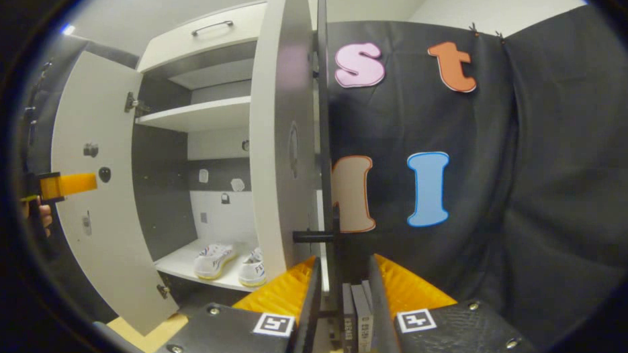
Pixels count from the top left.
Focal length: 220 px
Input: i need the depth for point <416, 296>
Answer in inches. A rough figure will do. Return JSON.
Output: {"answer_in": 3}
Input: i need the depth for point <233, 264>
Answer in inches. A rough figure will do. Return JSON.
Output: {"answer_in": 21}
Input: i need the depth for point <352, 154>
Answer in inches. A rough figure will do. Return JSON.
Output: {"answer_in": 28}
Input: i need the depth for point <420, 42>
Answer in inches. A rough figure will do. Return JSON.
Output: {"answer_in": 25}
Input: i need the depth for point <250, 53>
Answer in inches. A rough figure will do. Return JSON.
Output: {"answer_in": 17}
